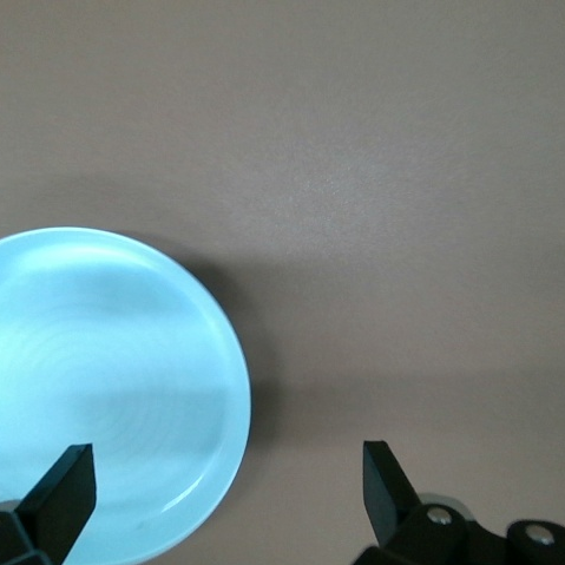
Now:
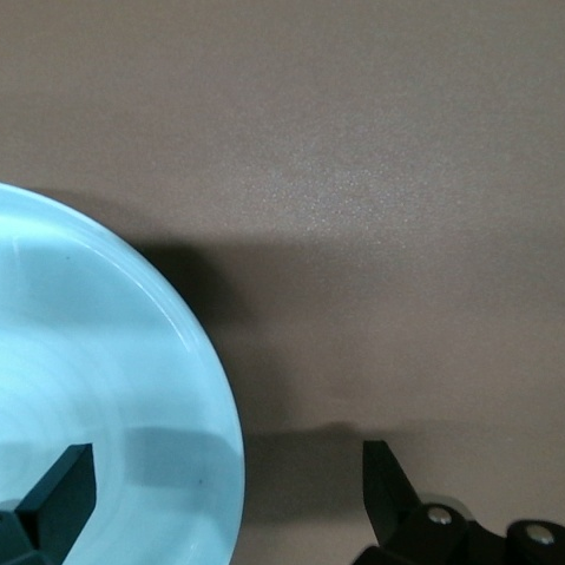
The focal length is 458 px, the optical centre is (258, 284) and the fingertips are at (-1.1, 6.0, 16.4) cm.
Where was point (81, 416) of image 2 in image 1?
[145, 377]
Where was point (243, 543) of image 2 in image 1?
[249, 460]
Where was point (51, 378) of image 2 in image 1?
[126, 352]
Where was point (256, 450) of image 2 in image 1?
[264, 393]
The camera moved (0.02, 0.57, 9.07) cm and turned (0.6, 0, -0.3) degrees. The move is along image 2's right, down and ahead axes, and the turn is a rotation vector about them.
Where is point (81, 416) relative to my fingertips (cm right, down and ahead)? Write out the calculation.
Same point in image 1: (145, 377)
Lens distortion: small
Corrected for the turn = (145, 377) rotated by (-0.6, 0, 0.3) degrees = (144, 381)
Disparity in x = 144 − 81 = 63 px
Pixels from centre = 144 − 258 = -114 px
Depth = (focal length × move right − pixels from centre × move ahead) ÷ disparity = (458 × 0.02 − (-114) × 9.07) ÷ 63 = (9.16 − (-1033.98)) ÷ 63 = 1043.14 ÷ 63 = 16.6 cm
Right of the camera = (x − centre x) × depth ÷ focal length = (81 − 258) × 16.6 ÷ 458 = -6.4 cm
Down from the camera = (y − centre y) × depth ÷ focal length = (416 − 284) × 16.6 ÷ 458 = 4.8 cm
Offset = (right, down, depth) − fingertips = (-6.4, 4.8, 16.6) − (-1.1, 6.0, 16.4) = (-5.3, -1.2, 0.2) cm
Between the fingers? no
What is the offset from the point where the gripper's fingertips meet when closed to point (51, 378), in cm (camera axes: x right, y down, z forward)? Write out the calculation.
Same point in image 1: (126, 352)
Lens distortion: small
Corrected for the turn = (126, 352) rotated by (-0.6, 0, 0.3) degrees = (125, 356)
Disparity in x = 125 − 51 = 74 px
Pixels from centre = 125 − 258 = -133 px
Depth = (focal length × move right − pixels from centre × move ahead) ÷ disparity = (458 × 0.02 − (-133) × 9.07) ÷ 74 = (9.16 − (-1206.31)) ÷ 74 = 1215.47 ÷ 74 = 16.4 cm
Right of the camera = (x − centre x) × depth ÷ focal length = (51 − 258) × 16.4 ÷ 458 = -7.4 cm
Down from the camera = (y − centre y) × depth ÷ focal length = (378 − 284) × 16.4 ÷ 458 = 3.4 cm
Offset = (right, down, depth) − fingertips = (-7.4, 3.4, 16.4) − (-1.1, 6.0, 16.4) = (-6.3, -2.6, 0.0) cm
Between the fingers? no
